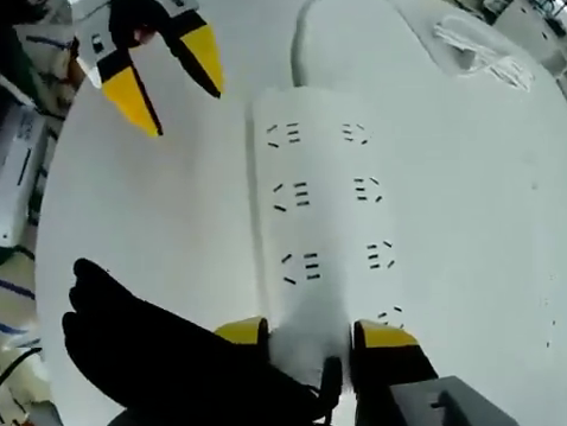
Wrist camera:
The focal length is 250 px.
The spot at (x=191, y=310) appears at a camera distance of 16.7 cm.
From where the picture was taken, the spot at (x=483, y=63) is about 23.4 cm away.
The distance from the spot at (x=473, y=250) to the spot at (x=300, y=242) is 17.3 cm.
